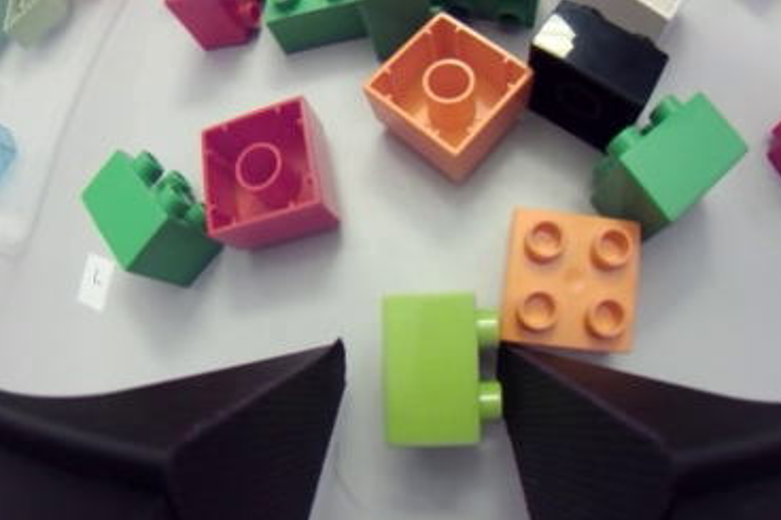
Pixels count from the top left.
[INFO] the lime-green plastic duplo brick located at (442, 400) width, estimated: 0.019 m
[INFO] camera-to-orange brick located at (569, 302) distance: 0.104 m
